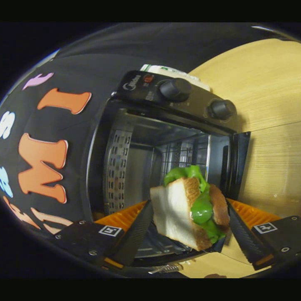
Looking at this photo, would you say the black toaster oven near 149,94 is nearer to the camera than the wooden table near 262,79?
Yes.
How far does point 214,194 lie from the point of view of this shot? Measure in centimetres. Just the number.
12.6
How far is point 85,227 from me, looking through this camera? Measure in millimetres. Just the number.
80
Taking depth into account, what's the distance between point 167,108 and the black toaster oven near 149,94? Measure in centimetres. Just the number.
2.7
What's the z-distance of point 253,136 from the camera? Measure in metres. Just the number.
0.172
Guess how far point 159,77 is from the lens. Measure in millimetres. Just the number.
142
